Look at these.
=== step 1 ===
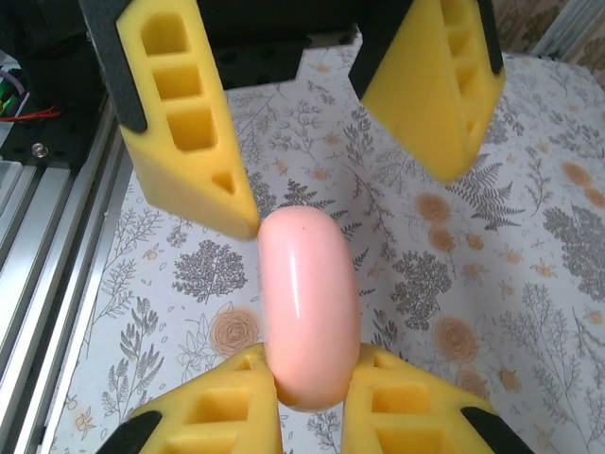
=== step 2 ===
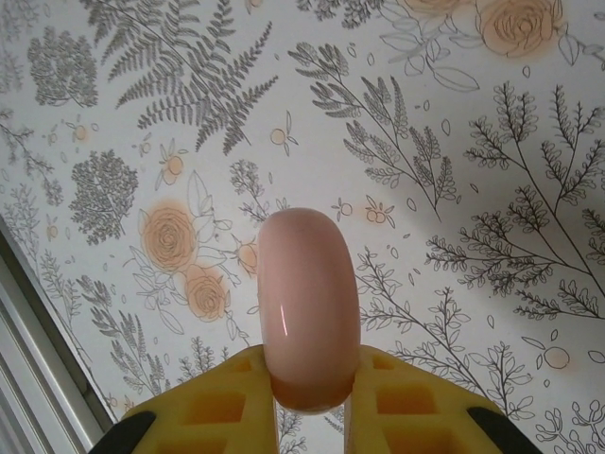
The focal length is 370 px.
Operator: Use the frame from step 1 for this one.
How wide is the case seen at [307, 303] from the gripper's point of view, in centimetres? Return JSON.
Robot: {"answer_cm": 2.0}
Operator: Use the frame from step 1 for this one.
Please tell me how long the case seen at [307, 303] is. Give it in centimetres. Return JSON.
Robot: {"answer_cm": 4.3}
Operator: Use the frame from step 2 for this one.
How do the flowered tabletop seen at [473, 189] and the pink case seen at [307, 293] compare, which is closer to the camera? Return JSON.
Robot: {"answer": "pink case"}
